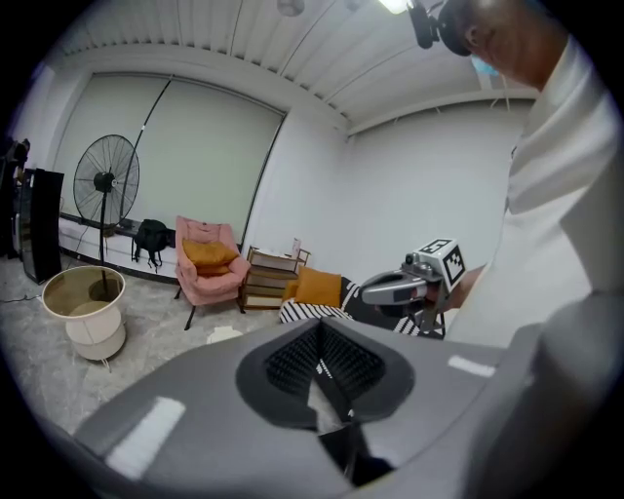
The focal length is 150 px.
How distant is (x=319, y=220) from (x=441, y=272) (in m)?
1.972

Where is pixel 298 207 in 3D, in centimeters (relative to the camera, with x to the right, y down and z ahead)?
(-19.3, -55.2, 194.4)

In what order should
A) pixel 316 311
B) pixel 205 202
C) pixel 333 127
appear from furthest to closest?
1. pixel 333 127
2. pixel 205 202
3. pixel 316 311

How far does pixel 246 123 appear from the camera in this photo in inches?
60.75

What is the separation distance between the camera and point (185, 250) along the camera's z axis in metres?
1.067

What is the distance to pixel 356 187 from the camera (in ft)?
6.128

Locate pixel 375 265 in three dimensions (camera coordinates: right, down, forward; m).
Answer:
(0.650, 0.185, 1.451)

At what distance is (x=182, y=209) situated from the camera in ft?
4.774

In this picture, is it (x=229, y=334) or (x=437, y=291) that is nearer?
(x=437, y=291)

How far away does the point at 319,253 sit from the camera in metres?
2.176

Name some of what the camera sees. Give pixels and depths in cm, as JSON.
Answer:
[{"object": "bin", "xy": [225, 334], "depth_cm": 69.9}]

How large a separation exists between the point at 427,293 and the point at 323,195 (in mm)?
2052

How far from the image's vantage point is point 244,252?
71.57 inches

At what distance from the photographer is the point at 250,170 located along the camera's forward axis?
1745 millimetres

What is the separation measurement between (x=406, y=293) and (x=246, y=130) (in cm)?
239.8

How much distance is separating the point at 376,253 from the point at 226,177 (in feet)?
6.659

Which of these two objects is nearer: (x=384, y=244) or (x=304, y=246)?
(x=384, y=244)

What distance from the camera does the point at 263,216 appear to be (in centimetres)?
178.1
